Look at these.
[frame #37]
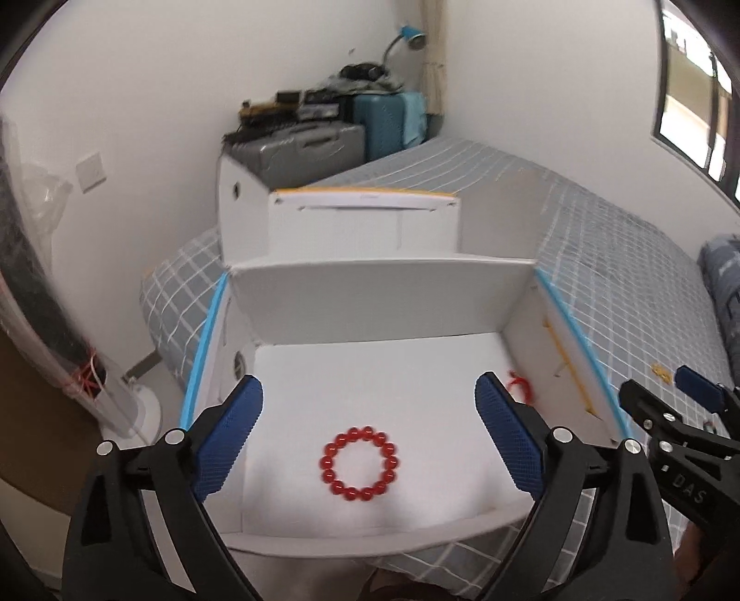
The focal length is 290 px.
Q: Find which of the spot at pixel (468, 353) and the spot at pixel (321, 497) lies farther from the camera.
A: the spot at pixel (468, 353)
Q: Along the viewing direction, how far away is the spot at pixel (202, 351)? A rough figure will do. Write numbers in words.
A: seven inches
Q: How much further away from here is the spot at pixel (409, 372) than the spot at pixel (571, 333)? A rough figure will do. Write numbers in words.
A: four inches
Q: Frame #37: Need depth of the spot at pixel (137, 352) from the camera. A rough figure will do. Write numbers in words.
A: thirty-two inches
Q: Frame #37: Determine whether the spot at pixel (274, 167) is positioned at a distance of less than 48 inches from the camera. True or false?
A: true
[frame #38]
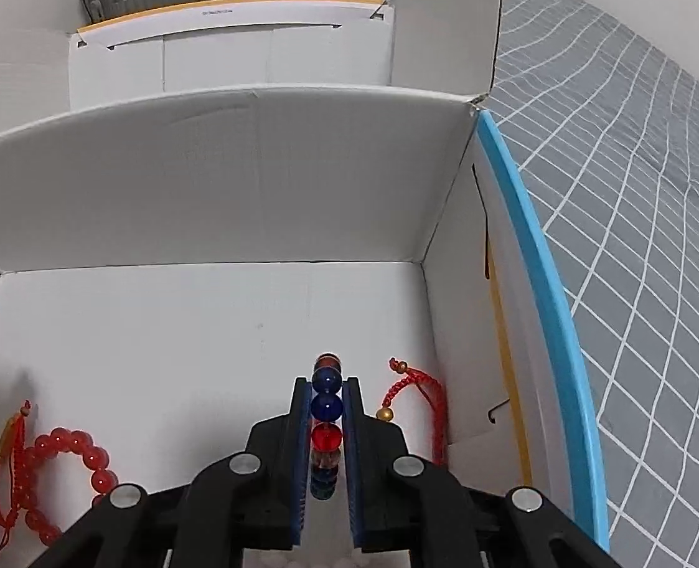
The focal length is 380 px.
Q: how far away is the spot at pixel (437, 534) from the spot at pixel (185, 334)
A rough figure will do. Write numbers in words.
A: seven inches
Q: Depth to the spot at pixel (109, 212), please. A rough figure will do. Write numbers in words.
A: seven inches
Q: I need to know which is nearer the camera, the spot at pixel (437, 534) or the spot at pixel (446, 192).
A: the spot at pixel (437, 534)
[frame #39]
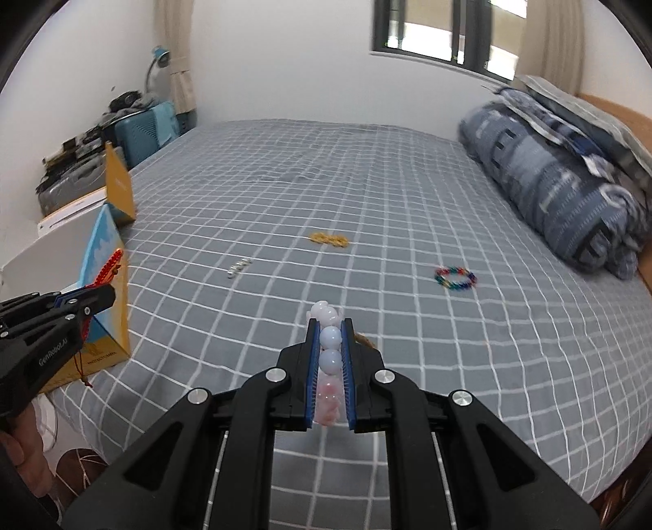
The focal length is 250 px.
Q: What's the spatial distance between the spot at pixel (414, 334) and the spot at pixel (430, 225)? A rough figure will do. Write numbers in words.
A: twelve inches
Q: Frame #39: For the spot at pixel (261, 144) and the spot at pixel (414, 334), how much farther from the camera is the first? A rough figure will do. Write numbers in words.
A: twenty-four inches
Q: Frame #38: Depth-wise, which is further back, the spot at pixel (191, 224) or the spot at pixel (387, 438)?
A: the spot at pixel (191, 224)
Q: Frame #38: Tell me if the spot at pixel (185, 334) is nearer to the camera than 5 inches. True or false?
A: false
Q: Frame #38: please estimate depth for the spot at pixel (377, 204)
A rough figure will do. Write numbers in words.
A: eight inches
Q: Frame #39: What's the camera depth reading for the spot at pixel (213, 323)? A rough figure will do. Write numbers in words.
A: eleven inches
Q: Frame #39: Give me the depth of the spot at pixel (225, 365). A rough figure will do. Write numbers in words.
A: nine inches
